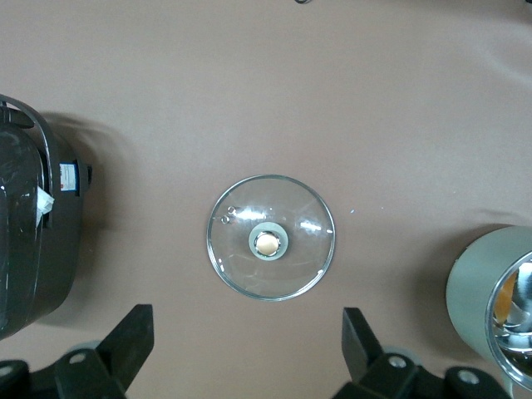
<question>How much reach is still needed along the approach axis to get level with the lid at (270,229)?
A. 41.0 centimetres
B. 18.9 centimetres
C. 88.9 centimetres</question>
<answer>A.</answer>
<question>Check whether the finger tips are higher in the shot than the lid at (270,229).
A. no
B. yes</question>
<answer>A.</answer>
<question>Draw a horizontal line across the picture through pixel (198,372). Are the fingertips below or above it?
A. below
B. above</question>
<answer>B.</answer>
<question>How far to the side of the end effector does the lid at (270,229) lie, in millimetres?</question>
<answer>Right: 13 millimetres.</answer>
